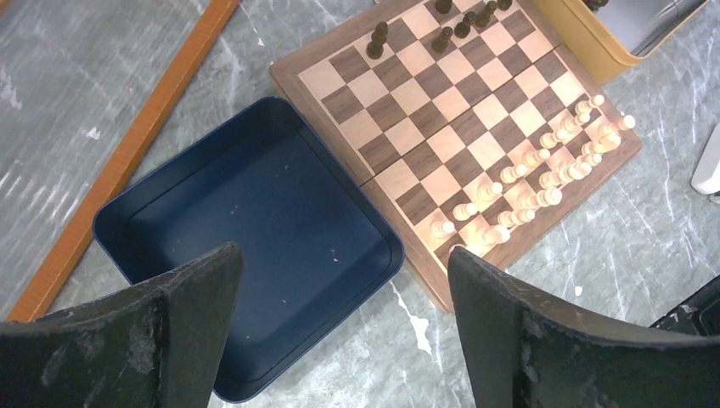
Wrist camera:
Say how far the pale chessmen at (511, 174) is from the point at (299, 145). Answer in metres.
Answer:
0.21 metres
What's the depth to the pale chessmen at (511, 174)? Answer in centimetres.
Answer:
36 centimetres
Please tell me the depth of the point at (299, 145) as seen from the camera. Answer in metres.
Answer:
0.36 metres
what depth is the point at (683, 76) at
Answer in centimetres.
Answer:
45 centimetres
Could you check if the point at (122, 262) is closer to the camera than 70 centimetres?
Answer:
Yes
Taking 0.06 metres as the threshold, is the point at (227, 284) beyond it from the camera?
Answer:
Yes
